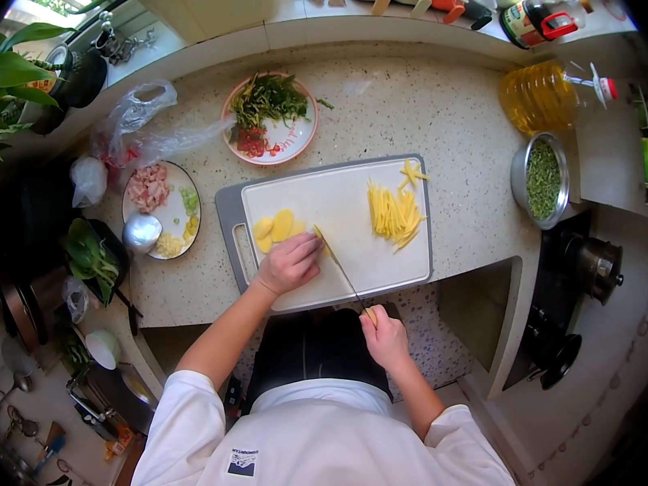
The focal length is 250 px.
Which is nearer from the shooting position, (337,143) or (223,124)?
(223,124)

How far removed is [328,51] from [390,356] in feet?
1.902

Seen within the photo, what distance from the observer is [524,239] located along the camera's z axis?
22.39 inches

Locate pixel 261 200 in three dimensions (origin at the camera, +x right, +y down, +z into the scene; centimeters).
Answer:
(-12.0, -8.2, 46.7)

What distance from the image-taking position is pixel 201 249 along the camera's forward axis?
49.5cm

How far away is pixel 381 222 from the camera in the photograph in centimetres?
48.6

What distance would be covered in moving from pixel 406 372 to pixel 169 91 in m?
0.624

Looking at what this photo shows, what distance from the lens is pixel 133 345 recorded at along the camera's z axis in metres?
0.538

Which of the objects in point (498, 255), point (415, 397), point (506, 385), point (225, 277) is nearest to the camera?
point (415, 397)

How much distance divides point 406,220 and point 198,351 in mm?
458

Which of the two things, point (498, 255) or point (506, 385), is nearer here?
point (498, 255)

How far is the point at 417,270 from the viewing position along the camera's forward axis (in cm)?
53.4

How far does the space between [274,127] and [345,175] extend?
0.167m

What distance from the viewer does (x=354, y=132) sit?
1.508 feet

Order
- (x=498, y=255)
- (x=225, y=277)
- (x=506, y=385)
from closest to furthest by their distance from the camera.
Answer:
(x=225, y=277)
(x=498, y=255)
(x=506, y=385)

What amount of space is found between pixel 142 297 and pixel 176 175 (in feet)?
1.091

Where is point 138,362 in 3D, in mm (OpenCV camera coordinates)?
(-568, 378, 550)

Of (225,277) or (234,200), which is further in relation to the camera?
(225,277)

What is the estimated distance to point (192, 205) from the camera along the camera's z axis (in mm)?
448

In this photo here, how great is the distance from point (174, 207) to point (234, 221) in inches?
5.56

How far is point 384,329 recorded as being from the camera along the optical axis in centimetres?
42.3

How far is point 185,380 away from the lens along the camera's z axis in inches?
11.02

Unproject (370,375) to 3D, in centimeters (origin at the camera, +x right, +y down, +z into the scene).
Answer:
(11.7, 33.0, 55.4)
